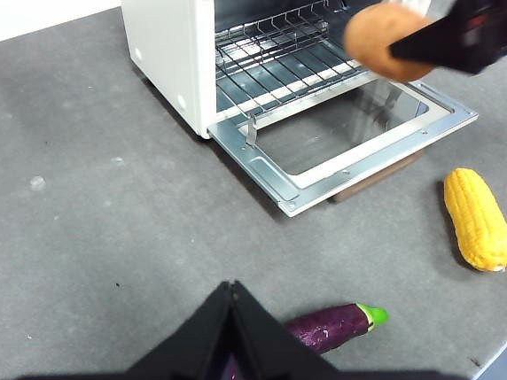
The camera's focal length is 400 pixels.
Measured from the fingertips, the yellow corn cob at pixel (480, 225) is 36.0 cm away.
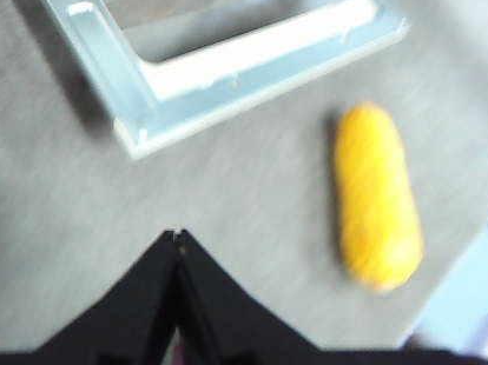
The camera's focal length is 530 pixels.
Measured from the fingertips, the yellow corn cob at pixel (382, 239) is 25.6 cm away.
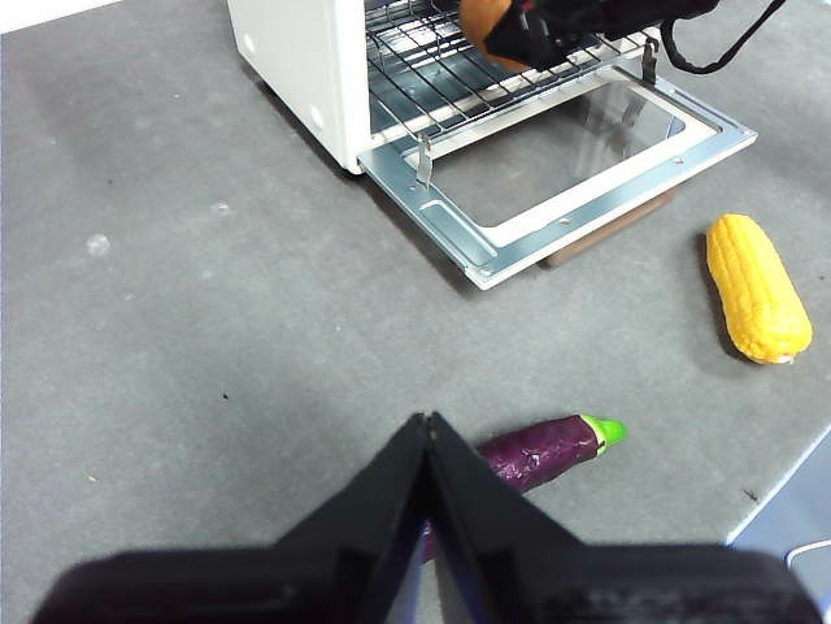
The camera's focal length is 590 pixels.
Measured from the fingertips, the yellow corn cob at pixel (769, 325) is 33.9 cm away.
